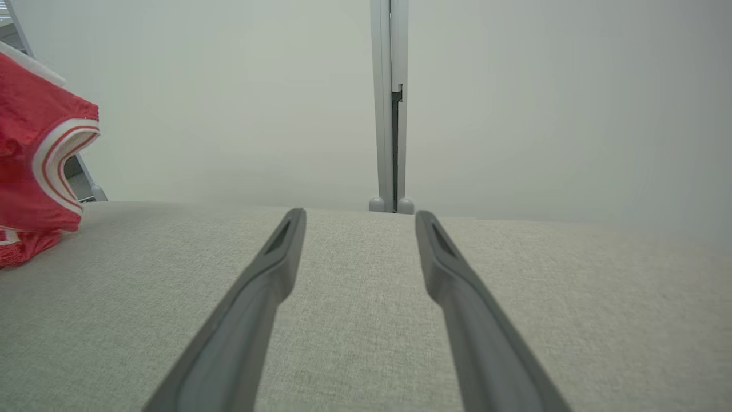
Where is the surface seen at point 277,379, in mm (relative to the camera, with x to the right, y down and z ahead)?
(-58, 119, 184)

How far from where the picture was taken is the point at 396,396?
0.561 ft

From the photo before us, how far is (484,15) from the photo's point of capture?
47.7cm

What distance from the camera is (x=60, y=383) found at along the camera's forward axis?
0.607 ft

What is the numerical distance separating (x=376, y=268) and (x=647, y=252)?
293 mm

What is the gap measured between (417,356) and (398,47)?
52.8cm

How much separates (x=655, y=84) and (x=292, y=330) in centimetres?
68.2

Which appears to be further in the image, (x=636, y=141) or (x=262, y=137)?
(x=262, y=137)

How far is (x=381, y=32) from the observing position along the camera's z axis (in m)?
0.528

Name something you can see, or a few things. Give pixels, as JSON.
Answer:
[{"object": "garment", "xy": [34, 166]}]

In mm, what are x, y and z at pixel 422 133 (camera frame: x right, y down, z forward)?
(123, -148, 597)

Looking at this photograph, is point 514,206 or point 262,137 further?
point 262,137

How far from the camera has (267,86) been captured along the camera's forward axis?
0.624 m

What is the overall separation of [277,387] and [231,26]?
26.59 inches

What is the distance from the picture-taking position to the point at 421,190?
2.165 feet

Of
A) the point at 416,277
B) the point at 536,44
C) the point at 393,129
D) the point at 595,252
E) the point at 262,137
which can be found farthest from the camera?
the point at 262,137

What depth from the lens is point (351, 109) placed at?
0.606m

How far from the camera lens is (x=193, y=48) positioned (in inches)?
24.54
